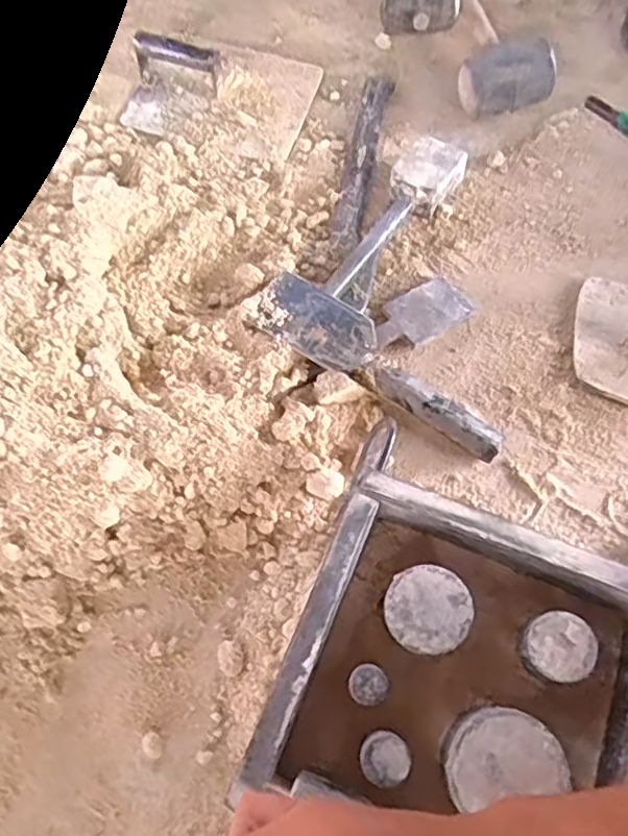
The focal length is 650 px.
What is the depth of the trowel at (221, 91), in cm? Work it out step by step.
Opposite edges: (131, 42), (318, 88)
Physical span ~ 22.6 cm
Apparent span = sqrt((318 - 131)**2 + (88 - 42)**2) = 193 px
Depth = focal length * physical span / apparent span = 650 * 22.6 / 193 = 76.1 cm
